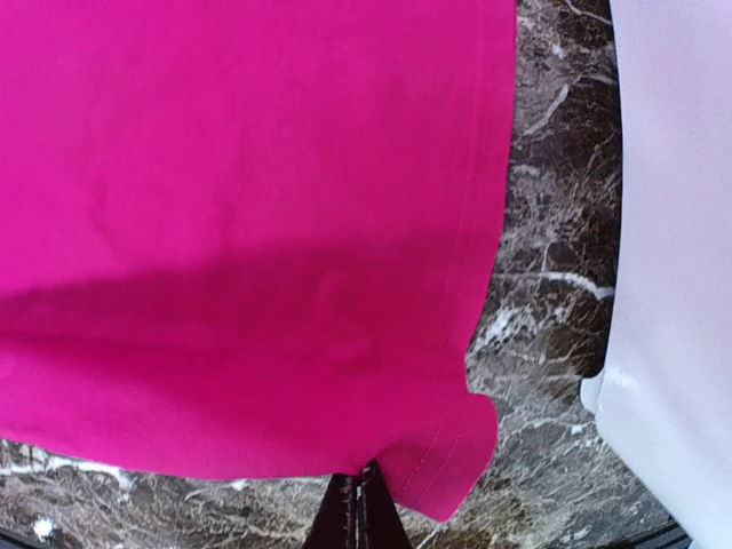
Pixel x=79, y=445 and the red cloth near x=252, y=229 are 15.8 centimetres apart.
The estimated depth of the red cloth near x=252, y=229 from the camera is 16.8 centimetres.
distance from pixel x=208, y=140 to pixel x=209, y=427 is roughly 13.1 centimetres
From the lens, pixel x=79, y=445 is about 16.7 centimetres away.
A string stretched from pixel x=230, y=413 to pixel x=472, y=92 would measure 18.7 centimetres.
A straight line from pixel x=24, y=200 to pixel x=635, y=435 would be 32.4 centimetres long.
